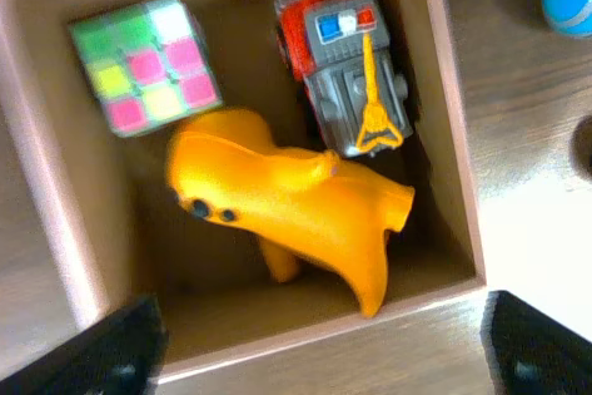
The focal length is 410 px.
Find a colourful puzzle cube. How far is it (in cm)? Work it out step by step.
Location: (139, 43)
Edges: (126, 7), (168, 121)
Apparent span = √((168 - 126)² + (121 - 7)²) = 121 px
True span ≈ 6.4 cm
Distance = focal length × true span / apparent span = 410 × 6.4 / 121 = 21.7 cm
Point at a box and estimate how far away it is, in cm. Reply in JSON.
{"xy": [133, 248], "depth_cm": 24.0}
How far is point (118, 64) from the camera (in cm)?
21.2
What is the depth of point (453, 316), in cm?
31.6
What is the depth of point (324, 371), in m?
0.309
